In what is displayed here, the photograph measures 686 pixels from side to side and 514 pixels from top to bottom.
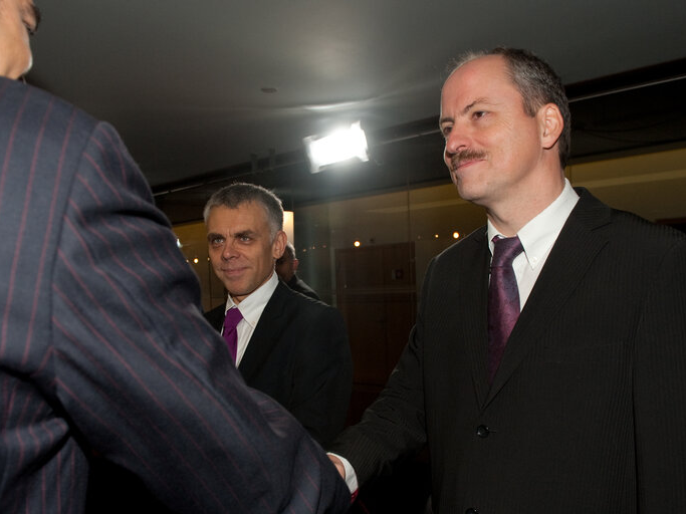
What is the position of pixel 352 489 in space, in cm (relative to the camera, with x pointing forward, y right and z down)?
(150, 2, 61)

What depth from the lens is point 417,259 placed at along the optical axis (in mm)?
6270

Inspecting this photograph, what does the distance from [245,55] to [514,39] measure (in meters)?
1.81

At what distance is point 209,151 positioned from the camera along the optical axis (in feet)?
21.8

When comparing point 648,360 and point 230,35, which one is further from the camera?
point 230,35

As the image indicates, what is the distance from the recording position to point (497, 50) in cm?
167

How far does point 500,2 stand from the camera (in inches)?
129

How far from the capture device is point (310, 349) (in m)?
2.06

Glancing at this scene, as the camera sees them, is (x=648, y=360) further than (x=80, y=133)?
Yes

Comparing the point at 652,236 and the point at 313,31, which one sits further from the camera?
the point at 313,31

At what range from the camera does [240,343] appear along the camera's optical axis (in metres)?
2.29

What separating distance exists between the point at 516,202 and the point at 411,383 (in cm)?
61

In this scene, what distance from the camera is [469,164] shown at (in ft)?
5.20

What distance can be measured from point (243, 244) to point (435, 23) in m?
2.08

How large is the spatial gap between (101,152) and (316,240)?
6.67 meters

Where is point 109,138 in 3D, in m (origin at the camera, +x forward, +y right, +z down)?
(0.63, -0.26, -0.13)

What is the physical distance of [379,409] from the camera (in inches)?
66.9

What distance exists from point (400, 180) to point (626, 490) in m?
5.39

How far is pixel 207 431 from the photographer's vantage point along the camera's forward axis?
696 millimetres

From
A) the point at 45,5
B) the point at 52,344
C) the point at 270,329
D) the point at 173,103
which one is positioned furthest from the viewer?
the point at 173,103

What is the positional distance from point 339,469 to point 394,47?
3.12 meters

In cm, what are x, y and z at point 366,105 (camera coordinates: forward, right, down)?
(519, 21, -137)

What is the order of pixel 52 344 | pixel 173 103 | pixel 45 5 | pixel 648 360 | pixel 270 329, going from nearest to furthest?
pixel 52 344
pixel 648 360
pixel 270 329
pixel 45 5
pixel 173 103
